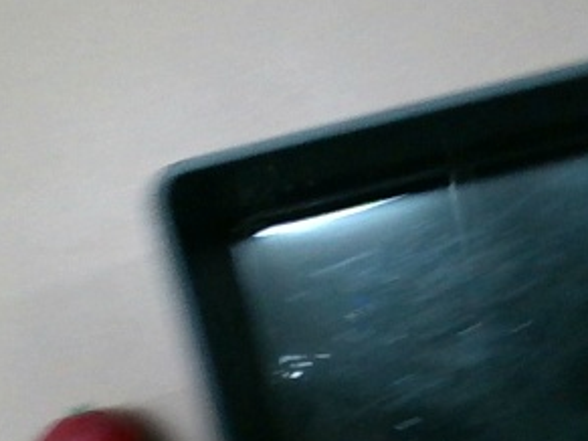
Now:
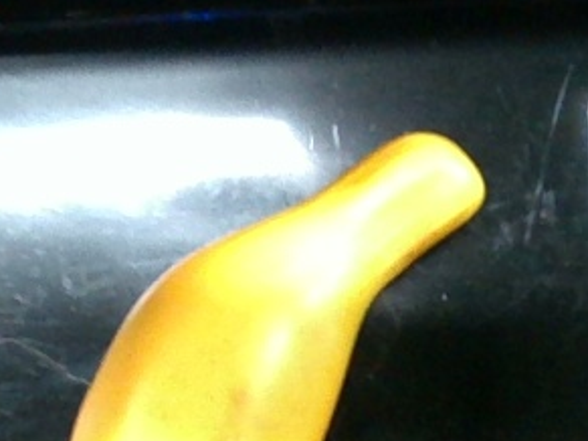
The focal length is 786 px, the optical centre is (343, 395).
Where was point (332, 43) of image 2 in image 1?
out of view
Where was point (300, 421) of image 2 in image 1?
out of view
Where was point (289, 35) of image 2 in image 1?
out of view
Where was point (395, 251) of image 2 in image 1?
out of view
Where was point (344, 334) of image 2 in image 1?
out of view
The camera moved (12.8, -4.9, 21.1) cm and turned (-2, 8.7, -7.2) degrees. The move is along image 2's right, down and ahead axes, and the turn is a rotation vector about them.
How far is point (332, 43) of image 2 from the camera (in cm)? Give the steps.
Same point in image 1: out of view, so can't triangulate
Depth by eye ~ 14.0 cm
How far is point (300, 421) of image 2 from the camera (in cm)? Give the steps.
Same point in image 1: out of view, so can't triangulate
Depth by eye ~ 12.4 cm
